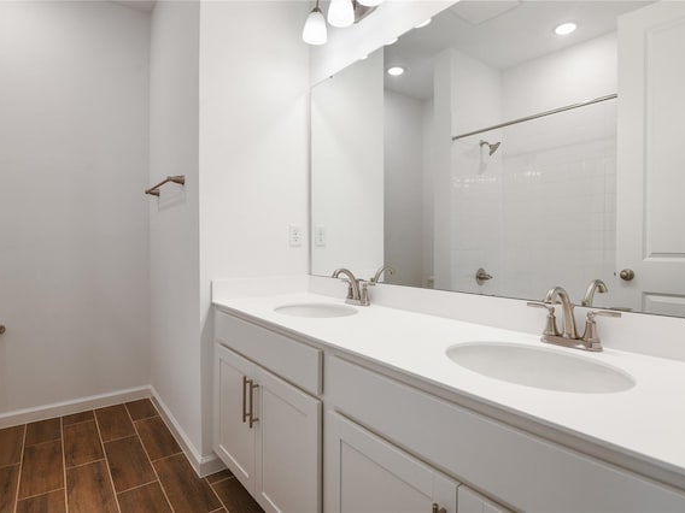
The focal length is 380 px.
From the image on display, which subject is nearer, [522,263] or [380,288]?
[522,263]

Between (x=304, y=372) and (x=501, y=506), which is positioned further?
(x=304, y=372)

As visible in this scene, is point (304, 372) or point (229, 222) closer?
point (304, 372)

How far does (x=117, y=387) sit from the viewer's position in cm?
246

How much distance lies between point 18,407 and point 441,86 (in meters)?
2.79

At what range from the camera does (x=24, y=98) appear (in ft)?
7.14

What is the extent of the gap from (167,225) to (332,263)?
98cm

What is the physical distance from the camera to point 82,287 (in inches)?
92.7

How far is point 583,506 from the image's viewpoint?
0.55m

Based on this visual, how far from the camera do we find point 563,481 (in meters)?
0.57

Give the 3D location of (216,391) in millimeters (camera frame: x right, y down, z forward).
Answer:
(-564, 609, 1701)

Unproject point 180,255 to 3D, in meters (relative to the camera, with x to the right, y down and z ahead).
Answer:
(-0.82, 0.00, 1.92)

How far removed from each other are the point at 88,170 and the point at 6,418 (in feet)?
4.89

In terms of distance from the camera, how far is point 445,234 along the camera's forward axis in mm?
1439

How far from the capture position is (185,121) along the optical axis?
1.85 metres

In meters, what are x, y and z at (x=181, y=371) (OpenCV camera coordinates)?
(-0.83, 0.59, 1.96)

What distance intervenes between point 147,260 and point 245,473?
1.65m

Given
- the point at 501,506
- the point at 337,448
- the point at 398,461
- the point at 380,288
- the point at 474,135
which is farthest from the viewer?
the point at 380,288

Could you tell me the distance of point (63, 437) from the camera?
2.02 m

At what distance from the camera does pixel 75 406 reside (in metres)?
2.31

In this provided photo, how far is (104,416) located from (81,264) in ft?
3.06

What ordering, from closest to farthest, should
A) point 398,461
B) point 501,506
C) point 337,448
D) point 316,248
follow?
1. point 501,506
2. point 398,461
3. point 337,448
4. point 316,248

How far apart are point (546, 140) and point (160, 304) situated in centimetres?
218
